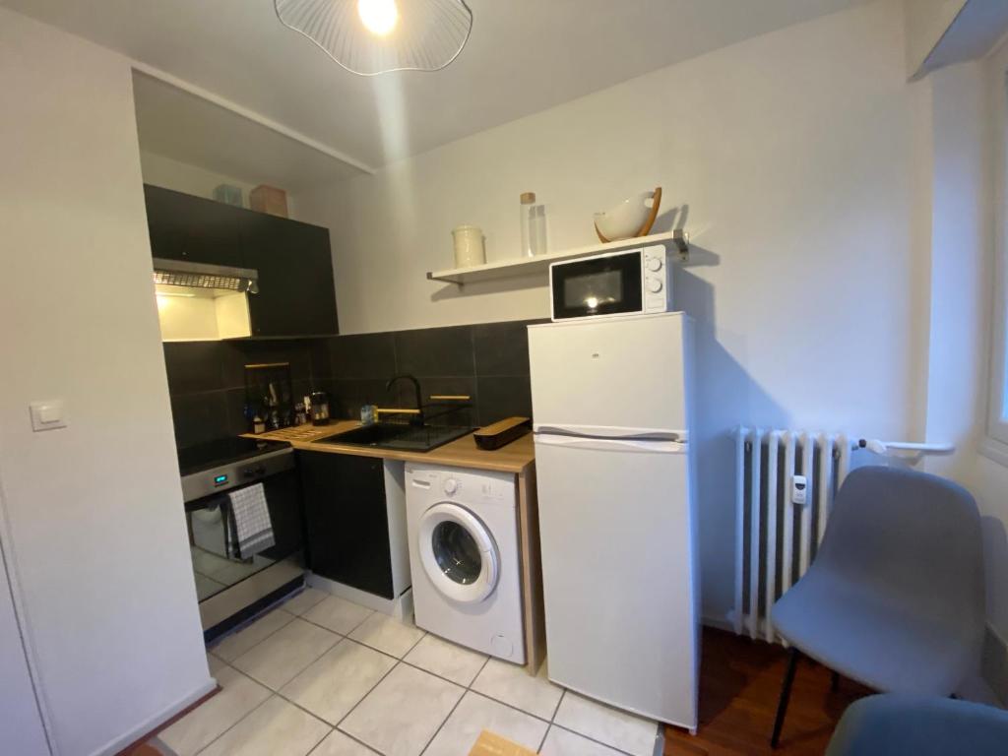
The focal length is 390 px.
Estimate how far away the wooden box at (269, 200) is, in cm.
251.0
